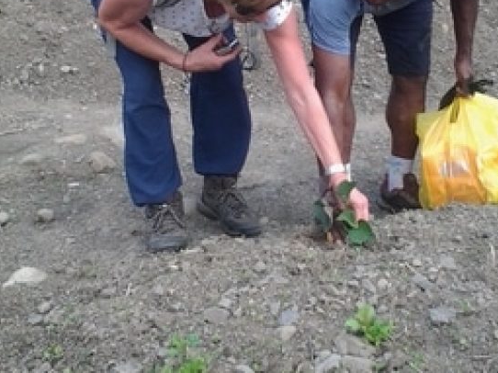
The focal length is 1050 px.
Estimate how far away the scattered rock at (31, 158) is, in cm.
484.4
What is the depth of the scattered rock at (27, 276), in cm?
368.6
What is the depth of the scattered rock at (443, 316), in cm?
301.0
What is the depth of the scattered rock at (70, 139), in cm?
512.1
